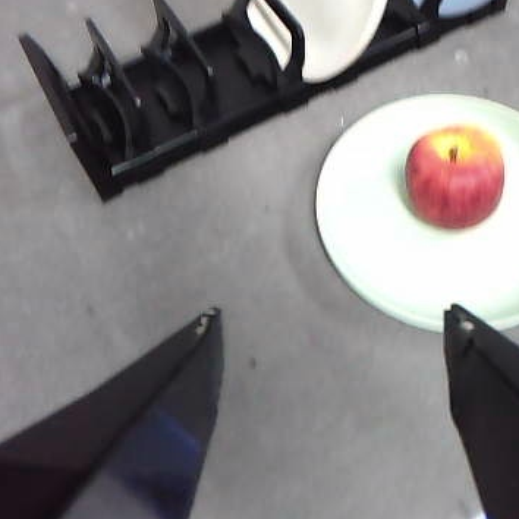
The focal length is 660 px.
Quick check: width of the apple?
7.0 centimetres

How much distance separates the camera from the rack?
50.8 centimetres

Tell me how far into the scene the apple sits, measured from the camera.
47.0 centimetres

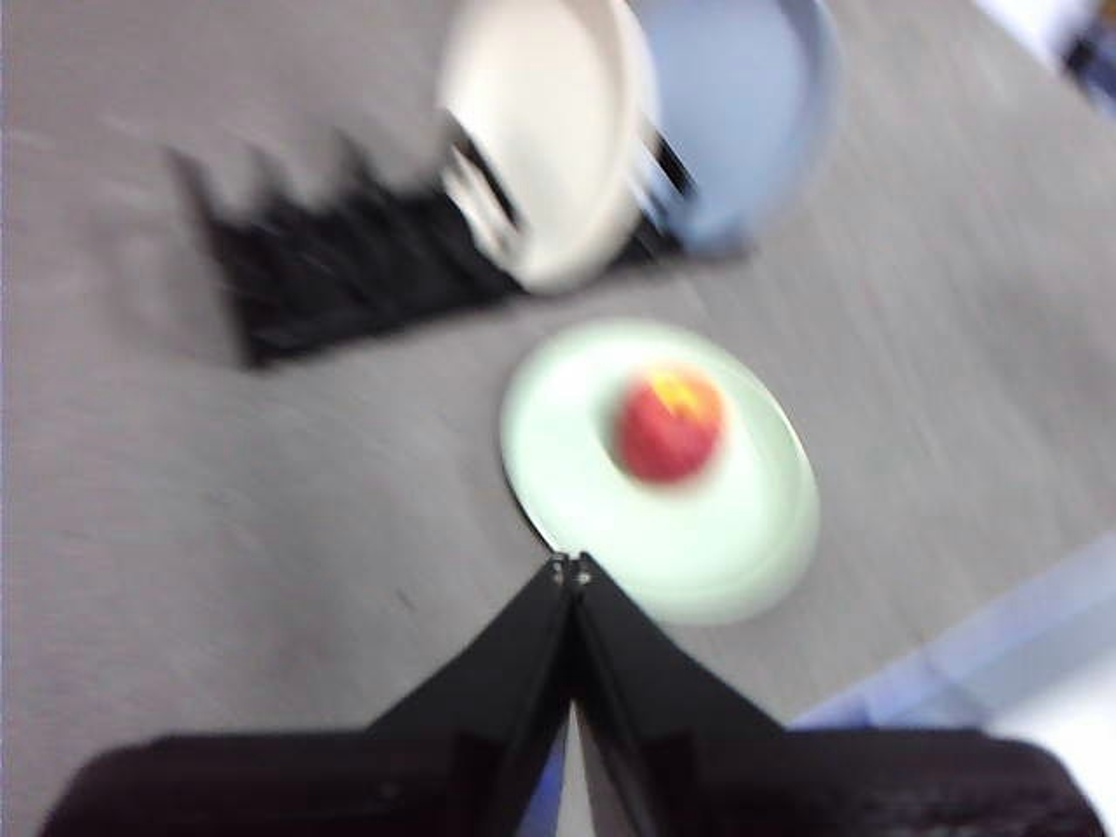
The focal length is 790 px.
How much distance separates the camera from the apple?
48.8 centimetres

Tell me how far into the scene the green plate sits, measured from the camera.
50.2 centimetres

